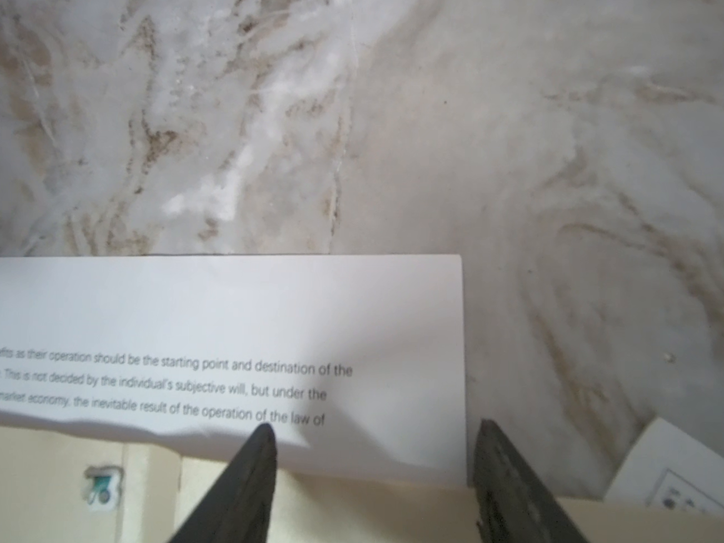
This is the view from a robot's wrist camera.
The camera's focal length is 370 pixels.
(1) Work out how far the small wheelbarrow sticker at <104, 478> is from the camera's viewpoint. In inches, please.
Solution: 4.4
(2) To point directly at the small wheelbarrow sticker at <104, 478>, which way does the arm need to shift in the wrist camera view, upward or downward?
Solution: down
(3) sideways offset the small wheelbarrow sticker at <104, 478> vs gripper
In inches, please.
Solution: 3.2 left
